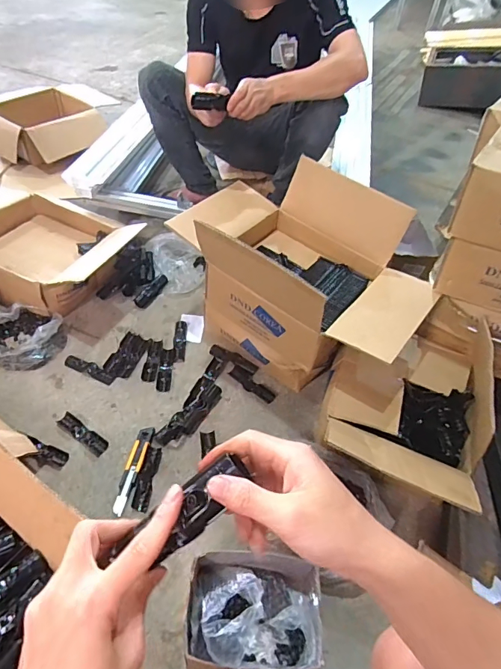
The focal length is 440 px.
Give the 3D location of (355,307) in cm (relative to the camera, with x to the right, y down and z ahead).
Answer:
(21.6, -5.5, 90.2)

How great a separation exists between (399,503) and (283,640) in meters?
0.333

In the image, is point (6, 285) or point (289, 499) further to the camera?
point (6, 285)

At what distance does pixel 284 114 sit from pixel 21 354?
936mm

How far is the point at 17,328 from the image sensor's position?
111.1cm

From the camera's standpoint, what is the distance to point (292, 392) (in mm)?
1050

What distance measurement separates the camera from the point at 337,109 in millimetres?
1127

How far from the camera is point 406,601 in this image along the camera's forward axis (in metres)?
0.302

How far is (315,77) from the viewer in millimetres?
1034

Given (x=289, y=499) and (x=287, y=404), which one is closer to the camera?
(x=289, y=499)

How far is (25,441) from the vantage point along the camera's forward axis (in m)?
0.868

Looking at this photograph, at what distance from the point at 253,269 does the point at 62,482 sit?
55.8 cm

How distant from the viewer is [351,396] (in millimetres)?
887

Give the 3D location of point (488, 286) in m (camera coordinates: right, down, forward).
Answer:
(0.464, -0.094, 0.854)

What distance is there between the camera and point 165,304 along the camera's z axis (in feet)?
3.948

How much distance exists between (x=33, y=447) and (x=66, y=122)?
1282 mm

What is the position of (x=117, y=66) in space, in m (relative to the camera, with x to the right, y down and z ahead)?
(-0.714, -1.435, 2.346)

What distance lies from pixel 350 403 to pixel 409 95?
2.170 m

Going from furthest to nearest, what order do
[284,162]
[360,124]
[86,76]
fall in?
1. [86,76]
2. [360,124]
3. [284,162]

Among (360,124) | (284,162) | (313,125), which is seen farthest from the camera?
(360,124)

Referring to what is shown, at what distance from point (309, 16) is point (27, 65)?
1.866 m

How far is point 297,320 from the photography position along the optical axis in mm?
855

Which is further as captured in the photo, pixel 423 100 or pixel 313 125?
pixel 423 100
